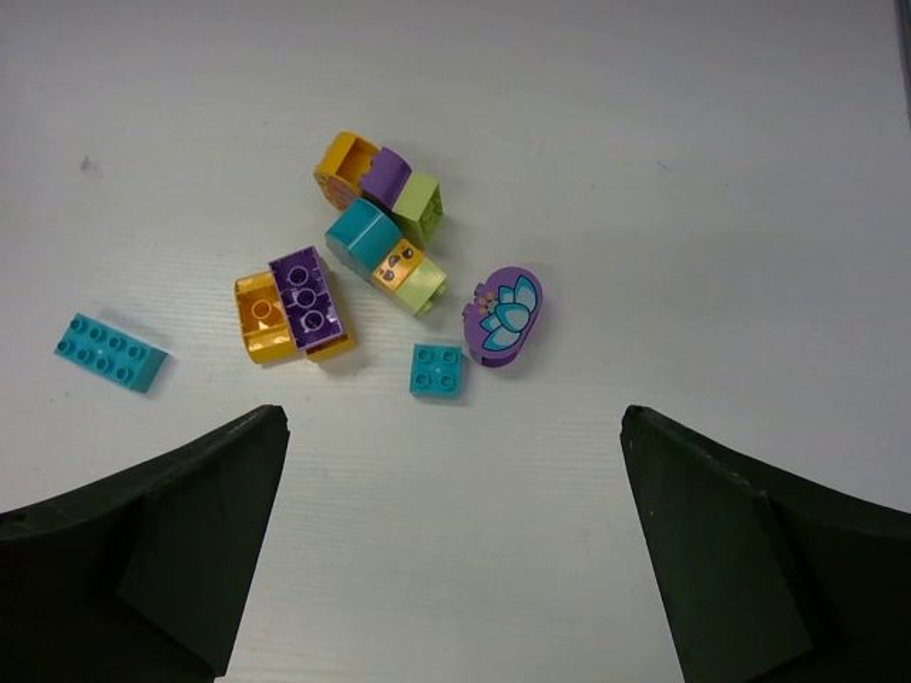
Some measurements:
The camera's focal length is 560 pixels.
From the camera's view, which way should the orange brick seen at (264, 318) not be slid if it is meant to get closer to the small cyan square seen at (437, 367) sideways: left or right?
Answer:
left
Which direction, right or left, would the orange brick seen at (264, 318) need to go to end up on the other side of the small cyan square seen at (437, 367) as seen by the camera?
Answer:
right
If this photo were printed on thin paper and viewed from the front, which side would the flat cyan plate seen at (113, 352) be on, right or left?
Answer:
left
